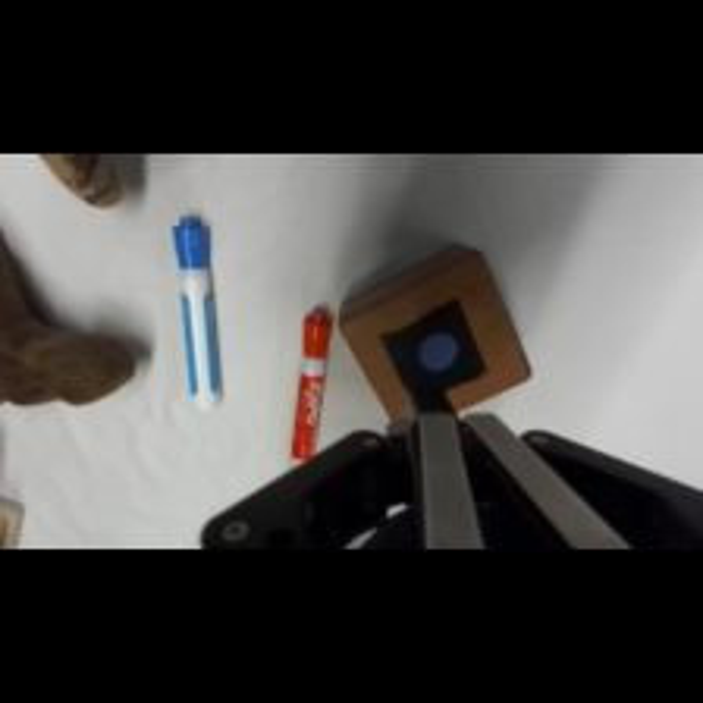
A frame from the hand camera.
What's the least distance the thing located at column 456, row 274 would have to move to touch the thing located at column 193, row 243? 8 cm.
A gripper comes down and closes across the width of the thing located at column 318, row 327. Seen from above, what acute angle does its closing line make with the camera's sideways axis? 9 deg.
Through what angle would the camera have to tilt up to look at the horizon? 71 deg.
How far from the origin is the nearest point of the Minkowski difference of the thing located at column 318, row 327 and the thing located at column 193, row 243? 5 cm.
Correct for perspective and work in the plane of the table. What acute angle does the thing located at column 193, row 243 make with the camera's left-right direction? 88 deg.
